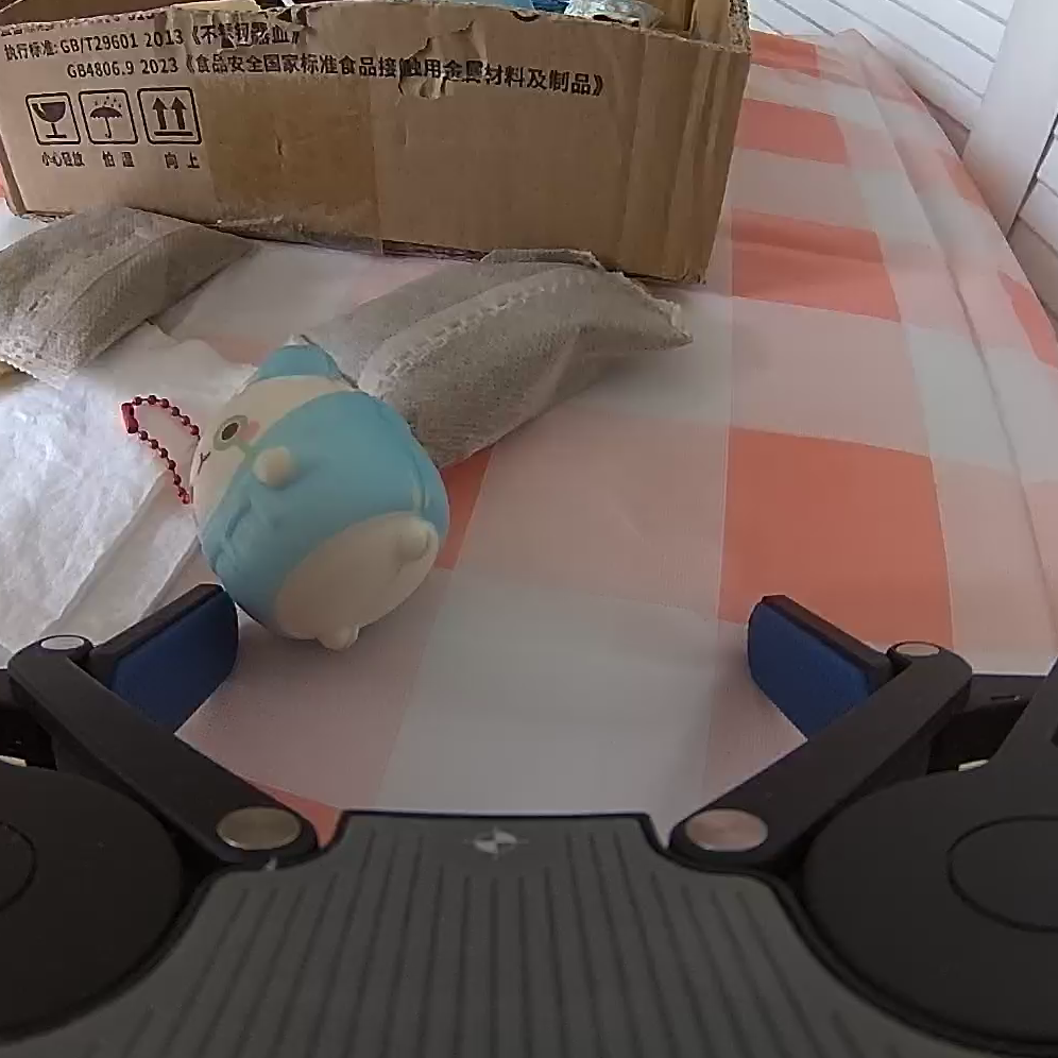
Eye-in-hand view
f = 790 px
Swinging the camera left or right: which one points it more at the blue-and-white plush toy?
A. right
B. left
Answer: B
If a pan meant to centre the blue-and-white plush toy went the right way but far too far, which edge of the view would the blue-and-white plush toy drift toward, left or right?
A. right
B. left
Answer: A
